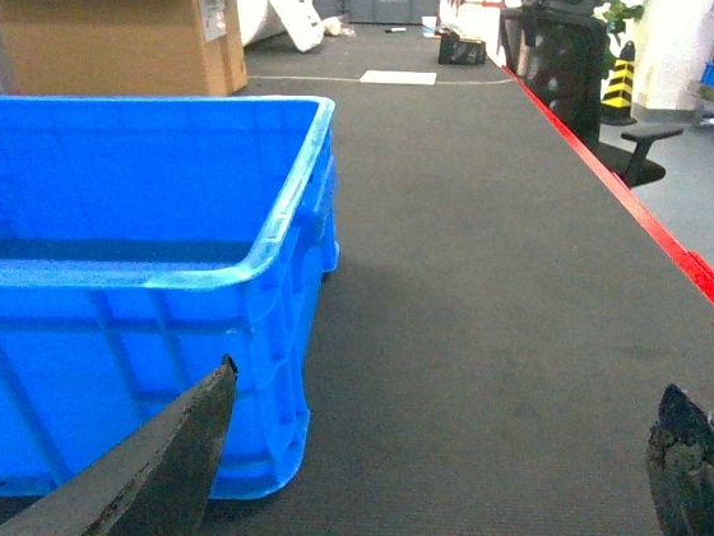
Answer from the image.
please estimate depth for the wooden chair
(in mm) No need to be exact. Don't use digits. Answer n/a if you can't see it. n/a
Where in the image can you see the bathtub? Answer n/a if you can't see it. n/a
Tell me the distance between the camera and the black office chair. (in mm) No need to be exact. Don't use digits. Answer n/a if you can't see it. one thousand four hundred sixty-two millimetres
